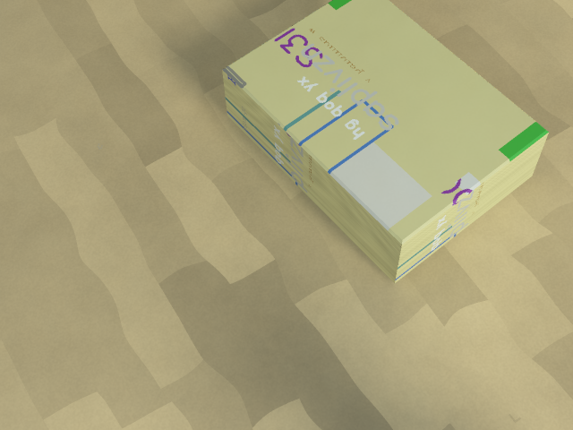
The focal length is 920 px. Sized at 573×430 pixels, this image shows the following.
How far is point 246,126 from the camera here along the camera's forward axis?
1.078 feet

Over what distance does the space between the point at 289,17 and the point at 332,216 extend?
9.6cm

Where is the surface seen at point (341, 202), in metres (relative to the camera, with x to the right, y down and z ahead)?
(0.018, -0.004, 0.298)

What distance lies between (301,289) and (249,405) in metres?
0.042

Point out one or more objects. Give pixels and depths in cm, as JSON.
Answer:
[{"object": "box", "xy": [382, 128], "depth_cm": 30.1}]

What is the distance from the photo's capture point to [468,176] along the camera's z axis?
0.291m

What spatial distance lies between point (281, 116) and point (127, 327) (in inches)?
3.36

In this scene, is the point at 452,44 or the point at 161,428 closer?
the point at 161,428

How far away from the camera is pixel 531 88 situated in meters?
0.344

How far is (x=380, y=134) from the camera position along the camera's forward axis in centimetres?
30.0

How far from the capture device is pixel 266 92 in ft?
1.015

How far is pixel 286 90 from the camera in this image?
0.310 meters

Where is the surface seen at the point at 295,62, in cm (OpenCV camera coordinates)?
(0.3, -5.2, 31.6)

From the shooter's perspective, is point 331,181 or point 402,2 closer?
point 331,181

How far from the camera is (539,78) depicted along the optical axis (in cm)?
34.6

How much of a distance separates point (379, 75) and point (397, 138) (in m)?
0.027

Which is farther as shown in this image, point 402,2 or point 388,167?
point 402,2

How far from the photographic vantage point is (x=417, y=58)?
1.037 feet
